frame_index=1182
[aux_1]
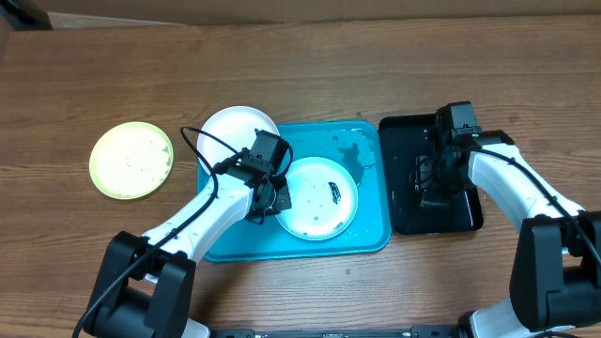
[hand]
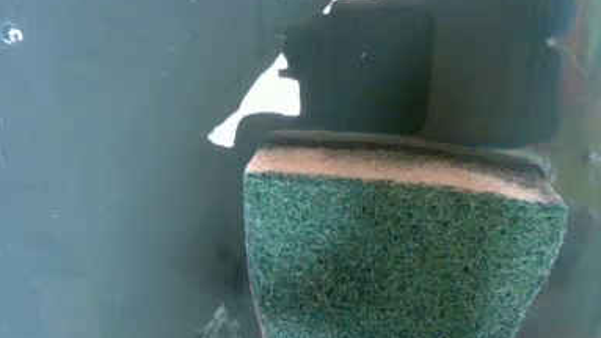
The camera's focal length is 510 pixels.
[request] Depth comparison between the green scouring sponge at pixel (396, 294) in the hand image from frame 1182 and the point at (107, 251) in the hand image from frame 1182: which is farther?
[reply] the point at (107, 251) in the hand image from frame 1182
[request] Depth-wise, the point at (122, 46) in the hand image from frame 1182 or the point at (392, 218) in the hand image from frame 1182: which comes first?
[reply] the point at (392, 218) in the hand image from frame 1182
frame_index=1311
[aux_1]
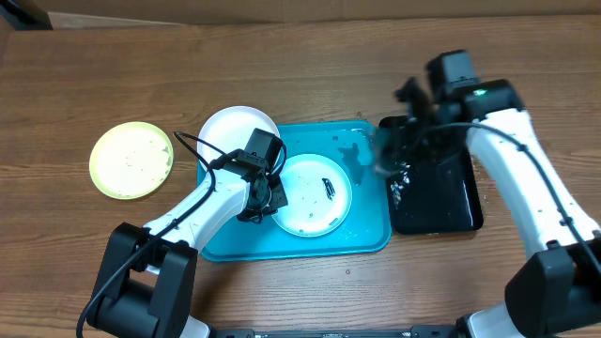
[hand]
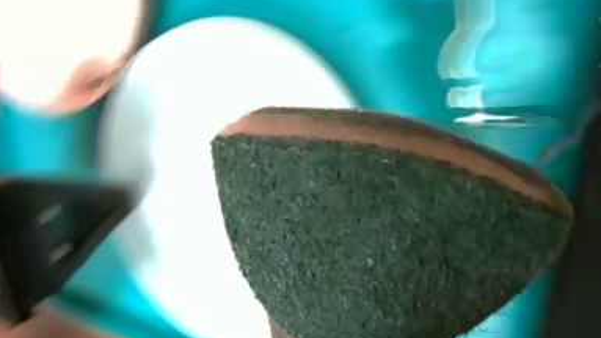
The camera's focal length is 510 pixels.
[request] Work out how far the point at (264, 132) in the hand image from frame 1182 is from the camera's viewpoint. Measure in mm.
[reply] approximately 105 mm
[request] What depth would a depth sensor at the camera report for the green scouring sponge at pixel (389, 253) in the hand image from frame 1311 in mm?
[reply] approximately 74 mm
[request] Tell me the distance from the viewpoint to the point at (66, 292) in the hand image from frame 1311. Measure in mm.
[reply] approximately 415 mm
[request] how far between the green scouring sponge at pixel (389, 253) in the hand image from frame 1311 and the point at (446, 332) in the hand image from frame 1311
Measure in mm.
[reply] approximately 16 mm
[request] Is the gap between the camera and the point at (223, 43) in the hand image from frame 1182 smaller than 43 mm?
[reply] nope
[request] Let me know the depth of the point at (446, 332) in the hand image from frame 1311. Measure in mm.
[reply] approximately 76 mm
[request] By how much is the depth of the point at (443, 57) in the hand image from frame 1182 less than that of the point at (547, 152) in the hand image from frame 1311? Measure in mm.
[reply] 108 mm
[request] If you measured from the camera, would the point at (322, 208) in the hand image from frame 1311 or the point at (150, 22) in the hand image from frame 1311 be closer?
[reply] the point at (322, 208) in the hand image from frame 1311
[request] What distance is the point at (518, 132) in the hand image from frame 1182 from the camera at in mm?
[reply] approximately 100 mm
